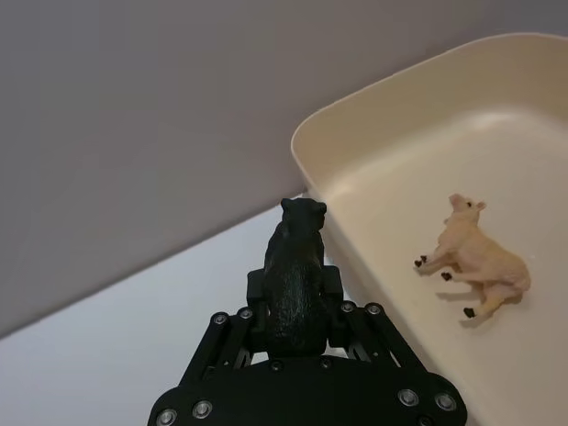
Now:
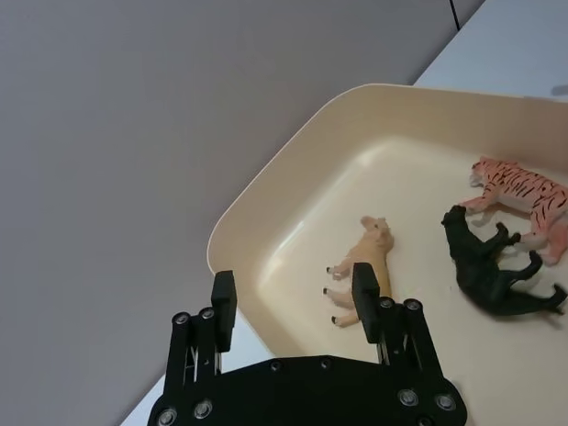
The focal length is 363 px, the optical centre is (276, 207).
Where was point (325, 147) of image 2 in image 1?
[446, 91]
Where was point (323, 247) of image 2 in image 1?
[404, 190]
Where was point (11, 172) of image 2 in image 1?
out of view
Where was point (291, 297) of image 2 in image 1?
[354, 225]
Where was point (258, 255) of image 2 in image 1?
[330, 172]
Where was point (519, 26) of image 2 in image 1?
out of view
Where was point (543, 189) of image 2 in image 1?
out of view
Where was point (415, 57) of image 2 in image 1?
out of view
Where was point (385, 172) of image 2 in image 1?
[499, 142]
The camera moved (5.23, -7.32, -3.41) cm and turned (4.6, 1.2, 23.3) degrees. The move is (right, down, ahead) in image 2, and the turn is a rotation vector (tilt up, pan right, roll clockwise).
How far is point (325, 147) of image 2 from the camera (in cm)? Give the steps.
In image 1: (446, 91)
Lens distortion: small
With the camera's turn undone = (446, 91) rotated by (-4.6, -1.2, -23.3) degrees = (381, 69)
Shift in y = 69 - 147 = -78 px
Pixels from centre = 69 - 207 = -138 px
Depth = (focal length * move down - pixels from centre * move ahead) / shift = (363 * (-7.32) - (-138) * (-3.41)) / (-78) = (-2657.16 - 470.58) / (-78) = -3127.74 / (-78) = 40.1 cm
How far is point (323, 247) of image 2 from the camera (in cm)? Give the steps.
In image 1: (404, 190)
Lens distortion: small
With the camera's turn undone = (404, 190) rotated by (-4.6, -1.2, -23.3) degrees = (384, 171)
Shift in y = 171 - 247 = -76 px
Pixels from centre = 171 - 207 = -36 px
Depth = (focal length * move down - pixels from centre * move ahead) / shift = (363 * (-7.32) - (-36) * (-3.41)) / (-76) = (-2657.16 - 122.76) / (-76) = -2779.92 / (-76) = 36.6 cm
